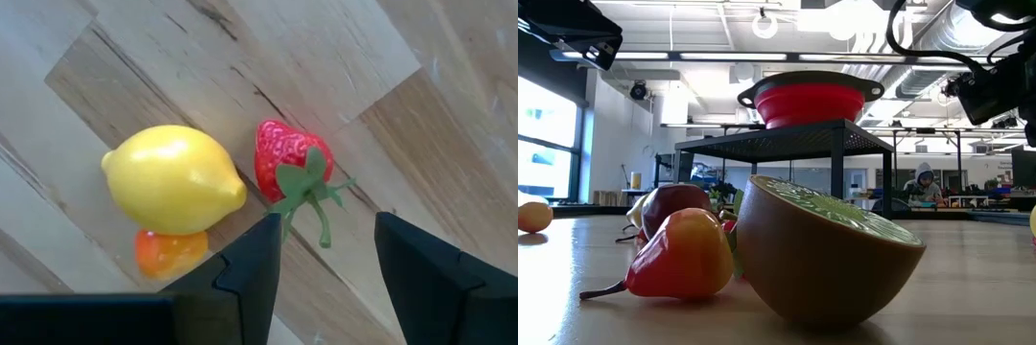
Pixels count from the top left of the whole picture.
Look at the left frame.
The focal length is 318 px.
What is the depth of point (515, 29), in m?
0.116
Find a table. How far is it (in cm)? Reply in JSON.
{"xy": [493, 102], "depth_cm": 12.6}
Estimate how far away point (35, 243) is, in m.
0.178
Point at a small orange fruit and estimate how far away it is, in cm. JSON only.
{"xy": [171, 251], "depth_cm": 13.4}
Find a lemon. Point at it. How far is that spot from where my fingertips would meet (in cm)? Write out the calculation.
Where the fingertips would meet: at (335, 224), depth ≈ 10.9 cm
Lemon: at (172, 179), depth ≈ 11.4 cm
Forward = object depth - fingertip depth = 11.4 - 10.9 = 0.5 cm
Right of the fingertips ≈ -5.8 cm
Down from the fingertips ≈ -1.5 cm
Straight-line distance = sqrt(forward^2 + right^2 + down^2) = sqrt(0.5^2 + (-5.8)^2 + (-1.5)^2) = 6.0 cm
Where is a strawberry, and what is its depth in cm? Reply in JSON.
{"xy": [292, 171], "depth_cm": 10.9}
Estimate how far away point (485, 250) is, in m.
0.148
